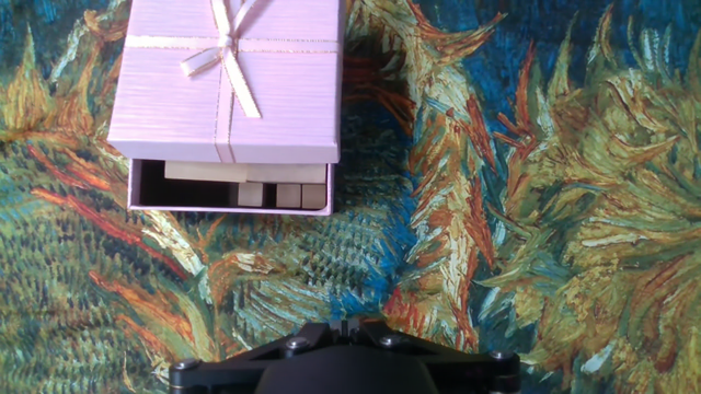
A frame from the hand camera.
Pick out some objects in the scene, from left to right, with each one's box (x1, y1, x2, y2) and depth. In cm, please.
pink gift box: [108, 0, 345, 164]; 33.9 cm
wooden block: [164, 161, 248, 183]; 35.4 cm
wooden block: [238, 183, 264, 207]; 39.5 cm
wooden block: [246, 164, 327, 184]; 36.4 cm
wooden block: [276, 184, 301, 208]; 39.8 cm
wooden block: [302, 184, 327, 209]; 39.7 cm

